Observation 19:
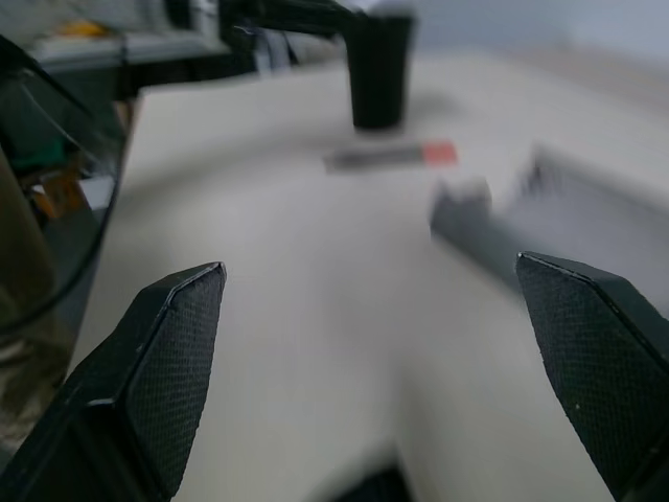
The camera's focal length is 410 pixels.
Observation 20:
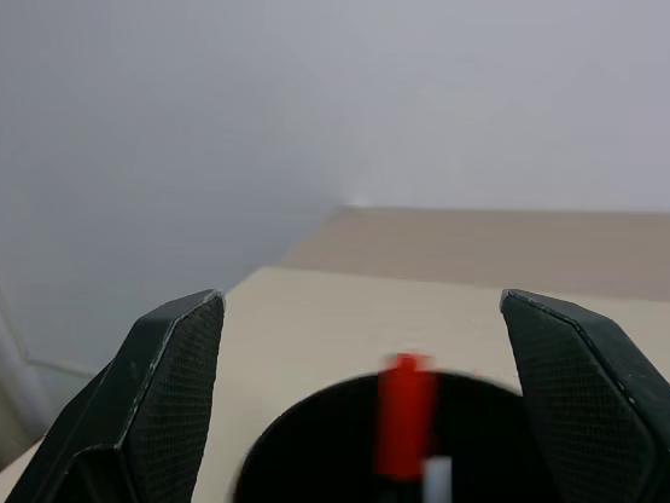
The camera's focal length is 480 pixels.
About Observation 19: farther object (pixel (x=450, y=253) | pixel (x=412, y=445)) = Pixel (x=450, y=253)
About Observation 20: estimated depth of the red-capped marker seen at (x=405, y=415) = 16.9 cm
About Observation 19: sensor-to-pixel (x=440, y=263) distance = 27.9 cm
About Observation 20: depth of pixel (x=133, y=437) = 5.7 cm
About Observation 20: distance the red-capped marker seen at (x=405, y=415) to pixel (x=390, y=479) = 2.5 cm
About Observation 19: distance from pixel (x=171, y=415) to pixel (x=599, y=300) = 7.5 cm
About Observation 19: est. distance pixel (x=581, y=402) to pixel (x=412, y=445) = 10.8 cm
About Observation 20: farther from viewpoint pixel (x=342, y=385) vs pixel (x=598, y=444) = Pixel (x=342, y=385)
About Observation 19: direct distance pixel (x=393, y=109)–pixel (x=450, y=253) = 21.6 cm
